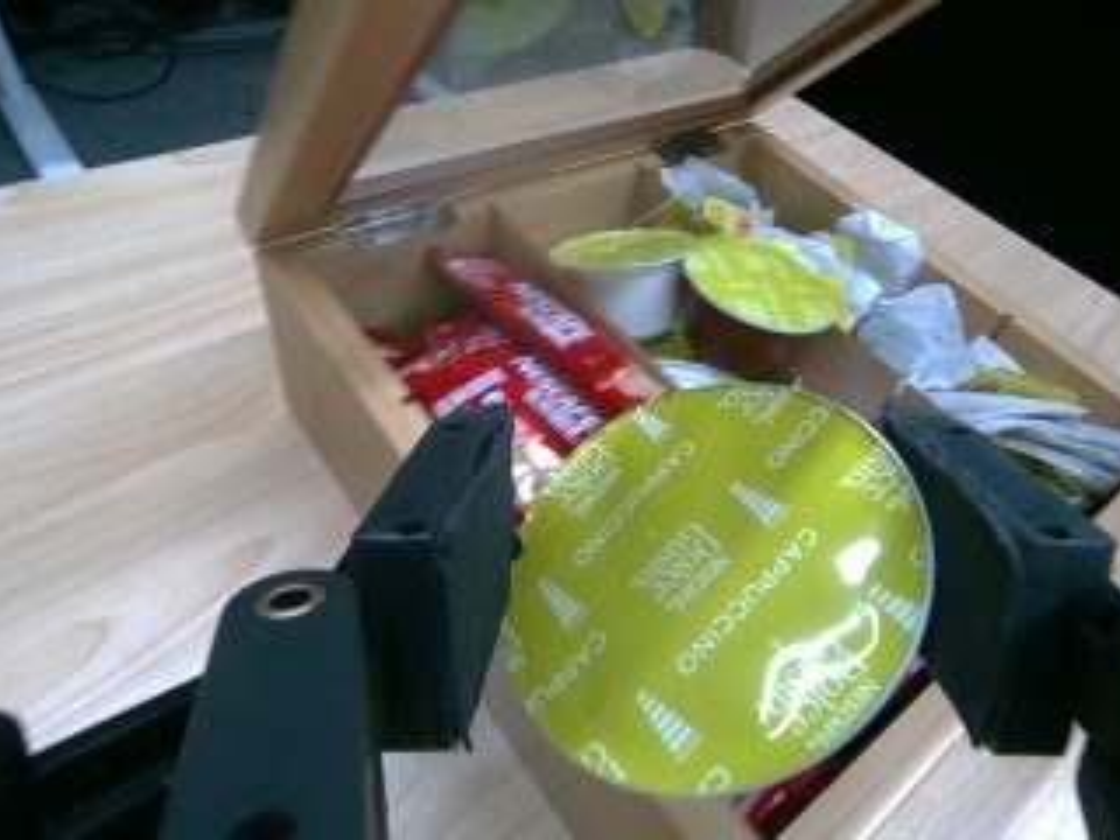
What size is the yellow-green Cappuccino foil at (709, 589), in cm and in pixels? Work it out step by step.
Actual size ≈ 4.6 cm
Endpoints: (516, 589), (929, 589)
Apparent size = 929 − 516 = 413 px
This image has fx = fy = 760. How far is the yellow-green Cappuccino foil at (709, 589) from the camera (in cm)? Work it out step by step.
Depth = focal length × actual size / apparent size = 760 × 4.6 / 413 = 8.5 cm
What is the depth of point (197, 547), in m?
0.246
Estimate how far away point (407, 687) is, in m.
0.069
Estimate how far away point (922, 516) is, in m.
0.078
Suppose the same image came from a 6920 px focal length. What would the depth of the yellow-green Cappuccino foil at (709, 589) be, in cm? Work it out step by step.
Depth = focal length × actual size / apparent size = 6920 × 4.6 / 413 = 77.1 cm
